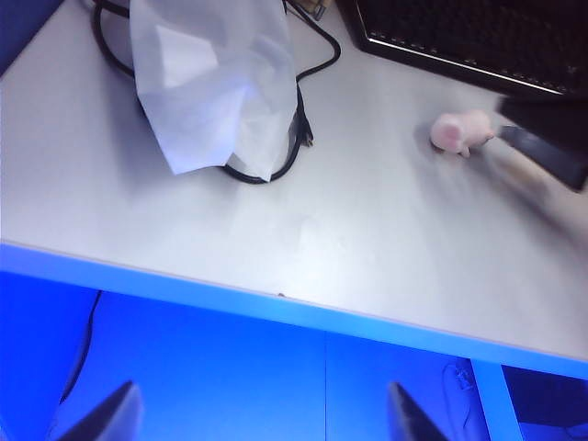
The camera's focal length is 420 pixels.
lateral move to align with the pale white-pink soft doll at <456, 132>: right by 136 mm
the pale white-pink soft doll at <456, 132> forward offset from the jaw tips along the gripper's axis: 279 mm
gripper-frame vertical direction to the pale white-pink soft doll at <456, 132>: down
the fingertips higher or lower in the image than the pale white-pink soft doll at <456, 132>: lower
